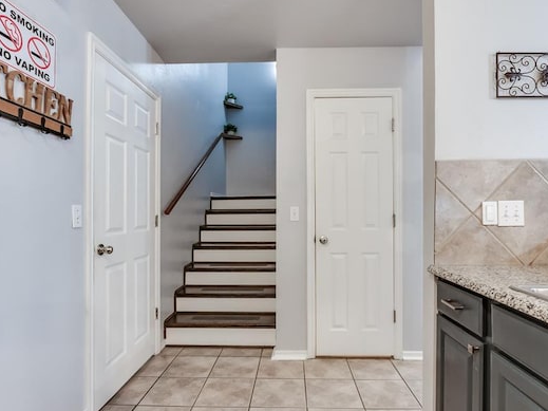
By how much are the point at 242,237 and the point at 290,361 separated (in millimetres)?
1605

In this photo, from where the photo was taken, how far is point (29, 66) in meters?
1.50

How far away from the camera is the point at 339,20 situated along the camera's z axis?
7.86ft

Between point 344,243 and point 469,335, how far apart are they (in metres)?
1.59

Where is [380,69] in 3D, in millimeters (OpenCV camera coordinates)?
(827, -1055, 2792)

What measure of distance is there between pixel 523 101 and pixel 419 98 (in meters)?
1.31

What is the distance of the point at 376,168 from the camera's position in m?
2.77

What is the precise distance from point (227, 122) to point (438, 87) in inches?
167

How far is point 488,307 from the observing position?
3.63 ft

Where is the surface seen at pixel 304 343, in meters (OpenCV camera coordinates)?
(0.24, 1.07, 2.79)

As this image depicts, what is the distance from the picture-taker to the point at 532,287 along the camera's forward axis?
1055mm

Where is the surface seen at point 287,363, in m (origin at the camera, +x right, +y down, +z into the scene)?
(0.10, 1.17, 2.68)

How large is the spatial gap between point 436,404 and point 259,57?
2.66 metres

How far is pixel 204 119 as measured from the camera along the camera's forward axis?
4335 millimetres

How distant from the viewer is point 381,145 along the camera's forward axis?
2.77 metres

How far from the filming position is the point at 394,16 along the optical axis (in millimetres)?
2336

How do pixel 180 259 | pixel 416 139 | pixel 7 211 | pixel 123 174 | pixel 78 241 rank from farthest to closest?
pixel 180 259, pixel 416 139, pixel 123 174, pixel 78 241, pixel 7 211

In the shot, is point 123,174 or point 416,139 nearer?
point 123,174

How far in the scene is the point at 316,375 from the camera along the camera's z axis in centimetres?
250

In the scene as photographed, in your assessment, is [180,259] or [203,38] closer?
[203,38]

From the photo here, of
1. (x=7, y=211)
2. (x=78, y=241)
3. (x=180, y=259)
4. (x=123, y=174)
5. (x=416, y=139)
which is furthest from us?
(x=180, y=259)

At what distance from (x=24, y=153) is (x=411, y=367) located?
106 inches

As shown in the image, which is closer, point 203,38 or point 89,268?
point 89,268
